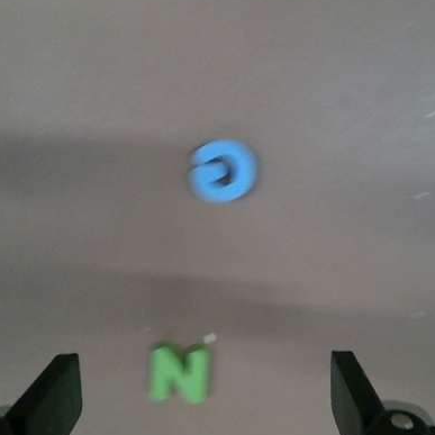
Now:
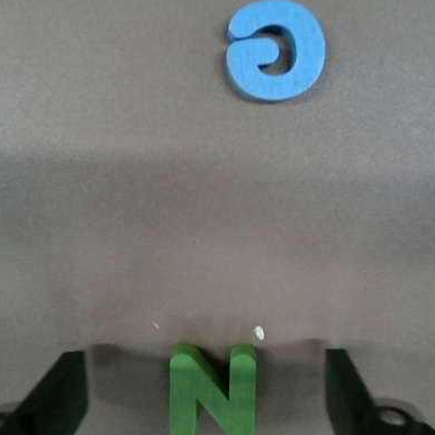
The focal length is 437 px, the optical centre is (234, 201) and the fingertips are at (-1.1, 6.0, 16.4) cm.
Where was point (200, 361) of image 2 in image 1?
[173, 353]
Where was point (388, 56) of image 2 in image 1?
[296, 174]
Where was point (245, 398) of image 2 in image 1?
[200, 376]
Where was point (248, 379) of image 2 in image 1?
[204, 365]
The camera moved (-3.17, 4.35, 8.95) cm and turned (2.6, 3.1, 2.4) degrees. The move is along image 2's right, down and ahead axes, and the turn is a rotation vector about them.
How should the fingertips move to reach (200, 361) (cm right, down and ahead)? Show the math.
Match in image 1: (173, 353)
Lens distortion: small
Without the rotation = (173, 353) rotated by (-2.6, -3.1, -2.4) degrees = (154, 380)
Disparity in x = 154 − 200 = -46 px
Pixels from centre = 154 − 234 = -80 px
Depth = (focal length × move right − pixels from centre × move ahead) ÷ disparity = (437 × (-3.17) − (-80) × 8.95) ÷ (-46) = (-1385.29 − (-716)) ÷ (-46) = -669.29 ÷ (-46) = 14.5 cm
Right of the camera = (x − centre x) × depth ÷ focal length = (200 − 234) × 14.5 ÷ 437 = -1.1 cm
Down from the camera = (y − centre y) × depth ÷ focal length = (361 − 201) × 14.5 ÷ 437 = 5.3 cm
Offset = (right, down, depth) − fingertips = (-1.1, 5.3, 14.5) − (-1.1, 6.0, 16.4) = (0.0, -0.7, -1.9) cm
Between the fingers? yes
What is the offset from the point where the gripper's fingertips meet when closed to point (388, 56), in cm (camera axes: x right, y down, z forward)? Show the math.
Match in image 1: (296, 174)
Lens distortion: small
Without the rotation = (296, 174) rotated by (-2.6, -3.1, -2.4) degrees = (271, 192)
Disparity in y = 192 − 56 = 136 px
Pixels from centre = 192 − 201 = -9 px
Depth = (focal length × move down − pixels from centre × move ahead) ÷ disparity = (437 × 4.35 − (-9) × 8.95) ÷ 136 = (1900.95 − (-80.55)) ÷ 136 = 1981.5 ÷ 136 = 14.6 cm
Right of the camera = (x − centre x) × depth ÷ focal length = (388 − 234) × 14.6 ÷ 437 = 5.1 cm
Down from the camera = (y − centre y) × depth ÷ focal length = (56 − 201) × 14.6 ÷ 437 = -4.8 cm
Offset = (right, down, depth) − fingertips = (5.1, -4.8, 14.6) − (-1.1, 6.0, 16.4) = (6.2, -10.8, -1.8) cm
Between the fingers? no
